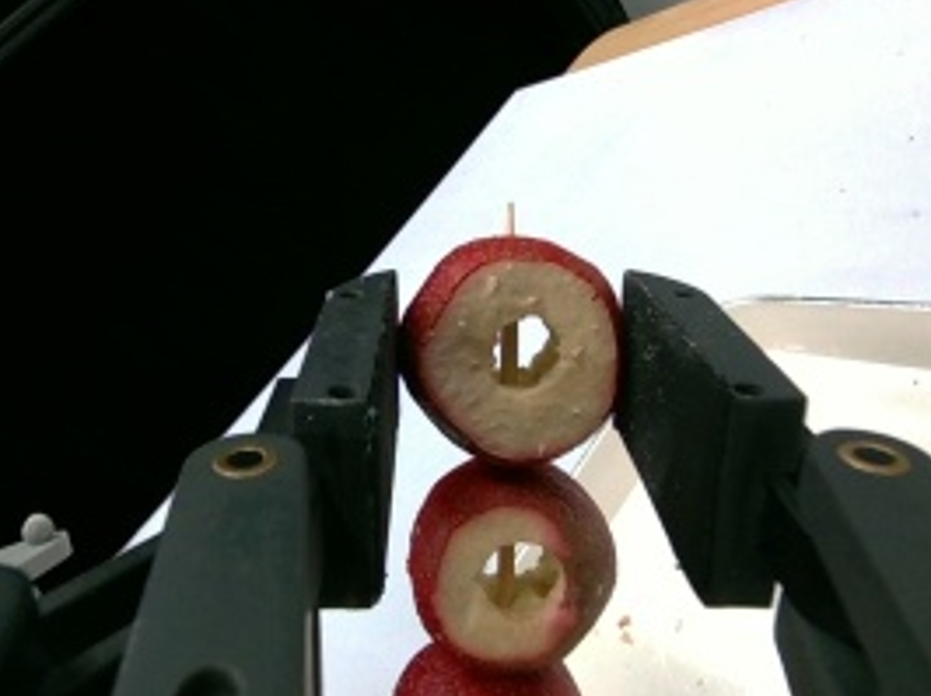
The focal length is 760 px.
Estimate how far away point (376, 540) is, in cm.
7.3
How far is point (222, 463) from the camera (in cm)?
6.8
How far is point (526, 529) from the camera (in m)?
0.089
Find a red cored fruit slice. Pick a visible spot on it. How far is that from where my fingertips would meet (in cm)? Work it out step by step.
Where the fingertips would meet: pixel (503, 330), depth ≈ 11.2 cm
Red cored fruit slice: pixel (512, 410), depth ≈ 8.3 cm
Forward = object depth - fingertip depth = 8.3 - 11.2 = -2.9 cm
Right of the fingertips ≈ -0.1 cm
Down from the fingertips ≈ 0.7 cm
Distance = sqrt(forward^2 + right^2 + down^2) = sqrt((-2.9)^2 + (-0.1)^2 + 0.7^2) = 3.0 cm
